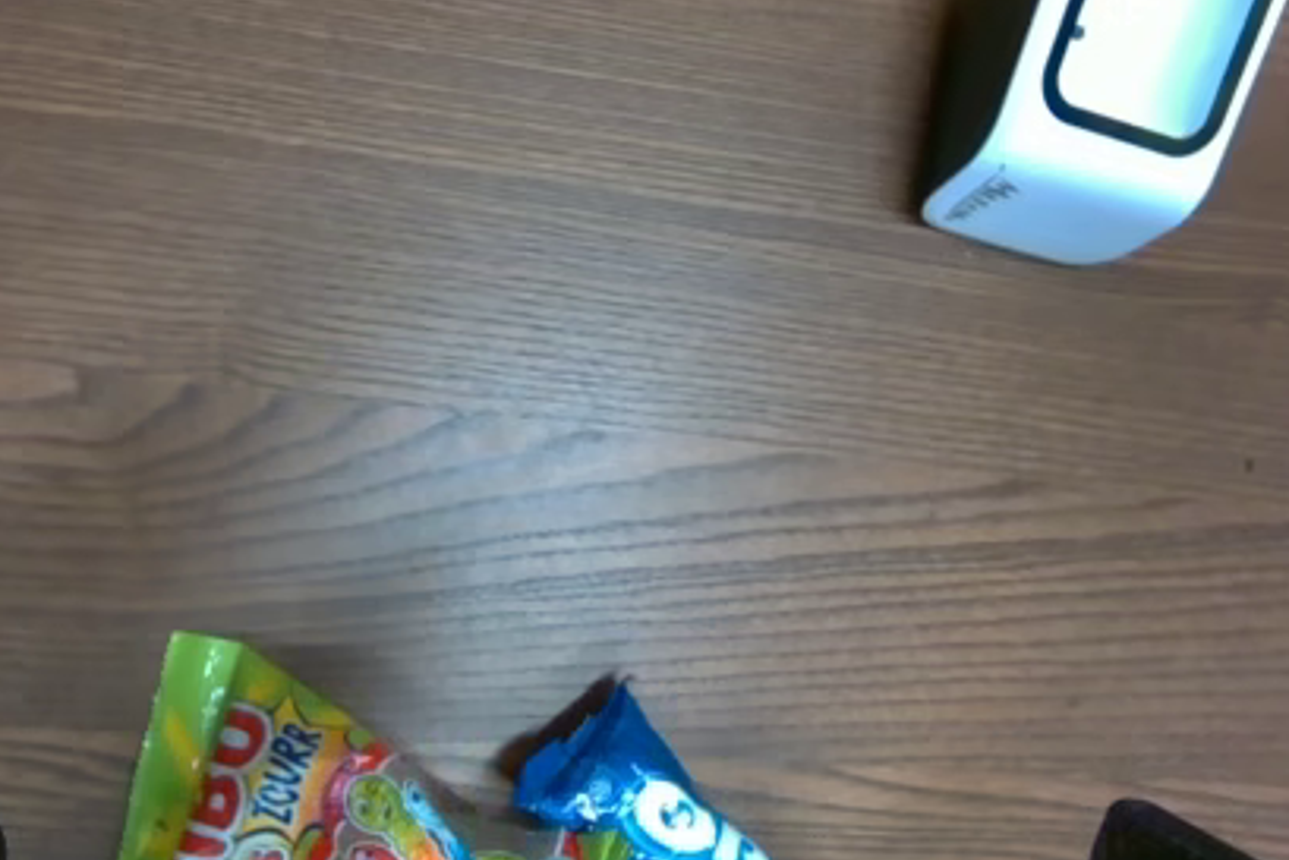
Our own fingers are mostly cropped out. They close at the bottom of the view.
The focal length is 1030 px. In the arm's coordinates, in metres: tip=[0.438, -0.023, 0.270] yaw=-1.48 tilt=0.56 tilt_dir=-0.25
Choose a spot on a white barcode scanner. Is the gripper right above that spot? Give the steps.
White barcode scanner: pixel (1117, 17)
Where the gripper would land: (366, 636)
Gap right in the picture: about 0.245 m
Gap up in the picture: about 0.218 m
Picture right, in the arm's axes = (cos(yaw), sin(yaw)) = (cos(-1.48), sin(-1.48)) = (0.091, -0.996)
Picture up, in the arm's axes = (-sin(yaw), cos(yaw)) = (0.996, 0.091)
Move = gap right * picture right + gap up * picture up = 0.245 * (0.091, -0.996) + 0.218 * (0.996, 0.091) = (0.239, -0.224) m
New position = tip + move = (0.438, -0.023) + (0.239, -0.224) = (0.677, -0.247) m
Length of the move = sqrt(0.239^2 + (-0.224)^2) = 0.328 m
Lined up (within 0.02 m)? 0.328 >= 0.02, so no
